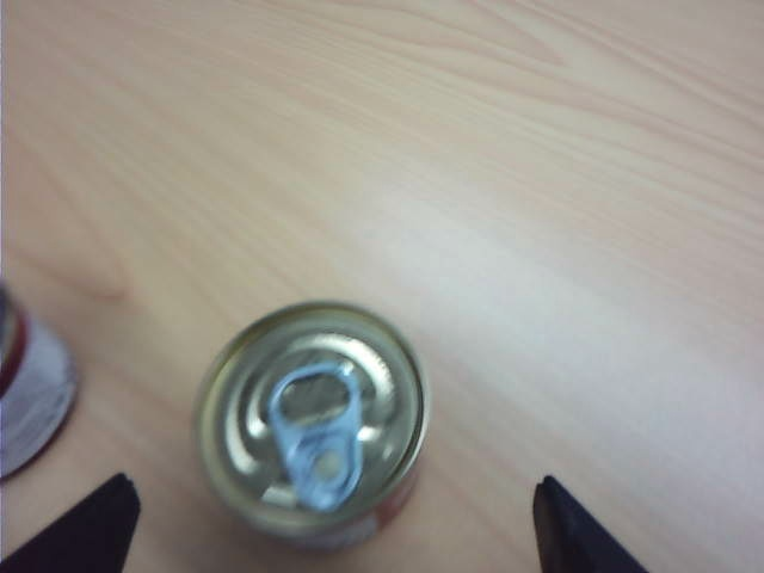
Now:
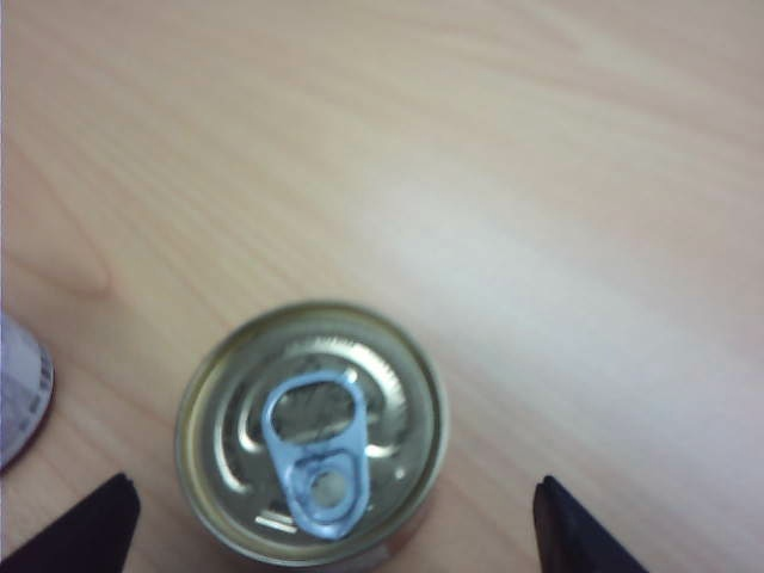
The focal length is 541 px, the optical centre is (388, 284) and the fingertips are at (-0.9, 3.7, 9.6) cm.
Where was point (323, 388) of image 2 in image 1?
[322, 378]
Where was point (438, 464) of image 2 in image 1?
[419, 444]
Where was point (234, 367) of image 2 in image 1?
[244, 361]
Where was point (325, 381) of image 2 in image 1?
[324, 372]
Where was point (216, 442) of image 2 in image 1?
[230, 427]
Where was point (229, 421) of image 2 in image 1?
[241, 409]
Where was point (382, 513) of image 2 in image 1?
[371, 488]
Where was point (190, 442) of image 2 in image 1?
[206, 428]
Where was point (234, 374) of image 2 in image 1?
[245, 367]
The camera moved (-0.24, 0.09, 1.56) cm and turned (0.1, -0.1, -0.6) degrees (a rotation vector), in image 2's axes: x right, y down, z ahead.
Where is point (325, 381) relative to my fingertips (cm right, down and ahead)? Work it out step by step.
In image 1: (324, 372)
Lens distortion: small
Corrected for the turn = (324, 372) rotated by (-0.1, 0.1, 0.6) degrees = (324, 372)
Disparity in y = 372 - 381 = -9 px, too small to triangulate
Depth by eye ≈ 11.9 cm
Right of the camera = (x - centre x) * depth / focal length = (325 - 388) * 11.9 / 541 = -1.4 cm
Down from the camera = (y - centre y) * depth / focal length = (381 - 284) * 11.9 / 541 = 2.1 cm
Offset = (right, down, depth) - fingertips = (-1.4, 2.1, 11.9) - (-0.9, 3.7, 9.6) = (-0.5, -1.6, 2.3) cm
Is that point where the fingertips would close? no
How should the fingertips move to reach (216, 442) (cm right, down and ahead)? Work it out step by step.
In image 1: (230, 427)
Lens distortion: small
Corrected for the turn = (230, 427) rotated by (-0.1, 0.1, 0.6) degrees = (229, 426)
Disparity in y = 426 - 442 = -16 px
Pixels from centre = 426 - 284 = 142 px
Depth = (focal length * move down - pixels from centre * move ahead) / disparity = (541 * 0.09 - 142 * 1.56) / (-16) = (48.69 - 221.52) / (-16) = -172.83 / (-16) = 10.8 cm
Right of the camera = (x - centre x) * depth / focal length = (216 - 388) * 10.8 / 541 = -3.4 cm
Down from the camera = (y - centre y) * depth / focal length = (442 - 284) * 10.8 / 541 = 3.2 cm
Offset = (right, down, depth) - fingertips = (-3.4, 3.2, 10.8) - (-0.9, 3.7, 9.6) = (-2.5, -0.5, 1.2) cm
Is that point where the fingertips would close? maybe
